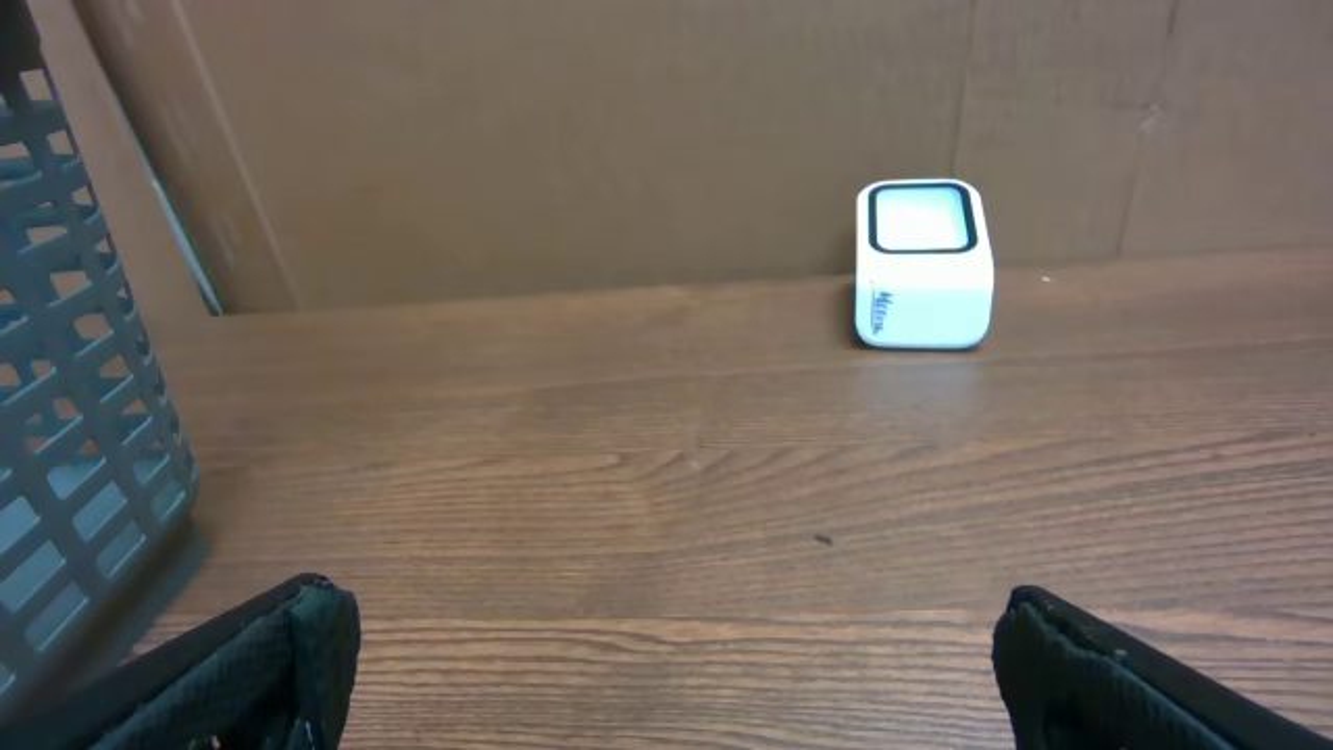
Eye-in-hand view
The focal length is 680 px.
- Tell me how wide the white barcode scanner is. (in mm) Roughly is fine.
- roughly 88 mm
